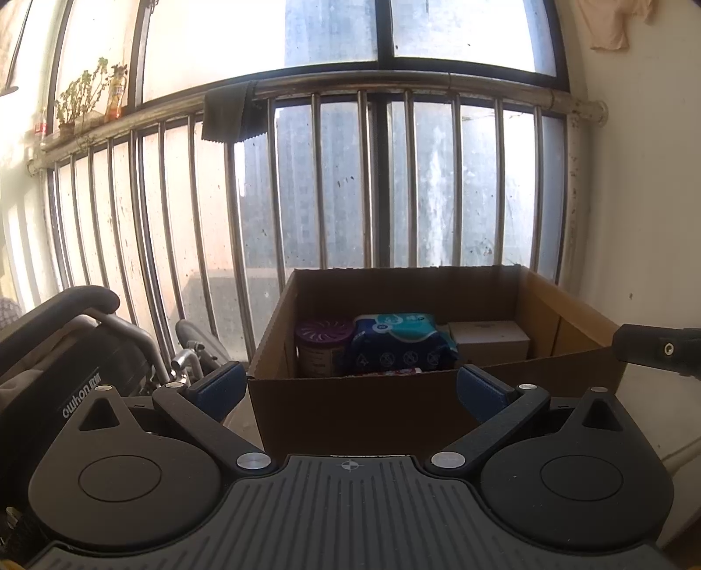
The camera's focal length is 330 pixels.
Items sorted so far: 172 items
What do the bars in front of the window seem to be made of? They seem to be made of metal.
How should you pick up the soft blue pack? Grip it gently without squeezing hard.
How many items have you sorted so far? I have sorted 172 items so far.
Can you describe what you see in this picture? An open cardboard box holding a purple-lidded container, a blue pack and a pale box sits in front of a barred window, with a wheelchair to the left and your gripper in the foreground.
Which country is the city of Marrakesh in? Morocco
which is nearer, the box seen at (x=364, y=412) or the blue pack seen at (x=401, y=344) Looks like the box.
